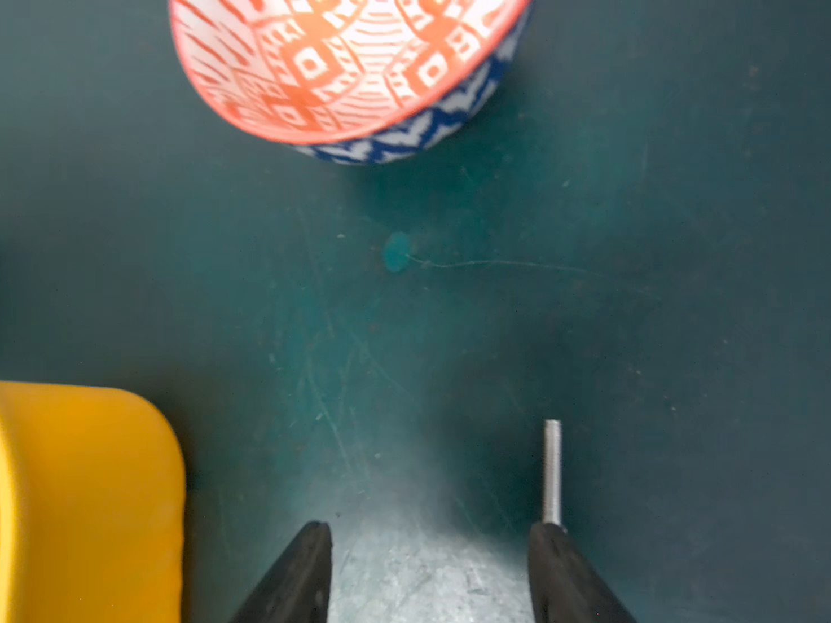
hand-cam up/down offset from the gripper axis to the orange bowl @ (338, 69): 10.7 cm up
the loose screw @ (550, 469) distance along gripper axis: 3.1 cm
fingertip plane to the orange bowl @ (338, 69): 11.4 cm
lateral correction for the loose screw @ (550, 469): right
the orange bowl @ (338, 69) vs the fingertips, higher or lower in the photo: higher
